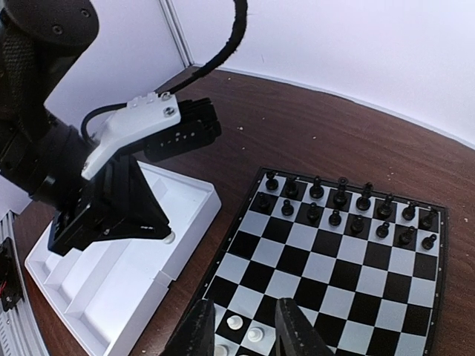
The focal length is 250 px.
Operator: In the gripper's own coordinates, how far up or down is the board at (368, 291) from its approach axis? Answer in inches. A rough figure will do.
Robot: down by 5 in
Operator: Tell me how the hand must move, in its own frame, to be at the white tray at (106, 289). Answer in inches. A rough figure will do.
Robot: left by 8 in, down by 7 in, forward by 6 in
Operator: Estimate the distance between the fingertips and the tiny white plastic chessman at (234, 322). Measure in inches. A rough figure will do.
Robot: about 7 in
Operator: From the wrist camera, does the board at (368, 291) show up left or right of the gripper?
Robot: right
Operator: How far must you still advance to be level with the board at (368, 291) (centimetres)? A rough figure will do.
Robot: about 10 cm
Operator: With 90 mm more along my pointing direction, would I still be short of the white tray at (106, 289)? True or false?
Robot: true
